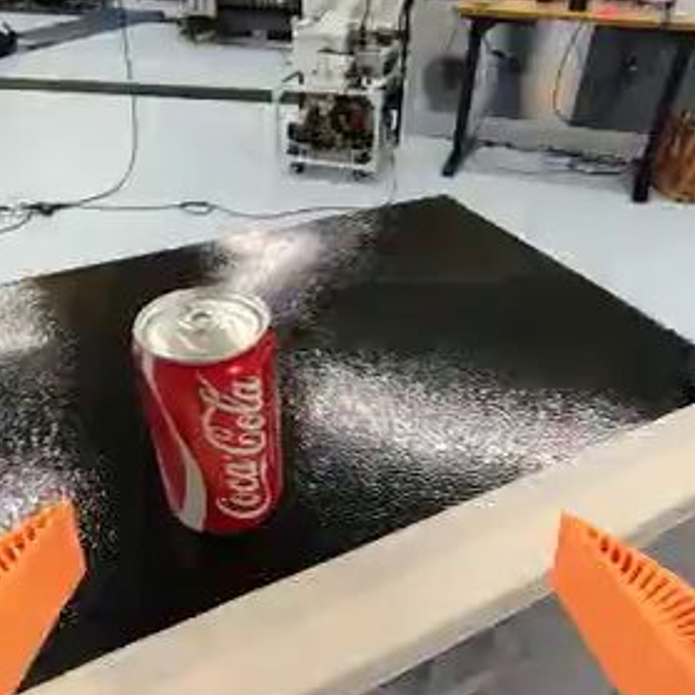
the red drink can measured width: 5cm
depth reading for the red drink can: 23cm
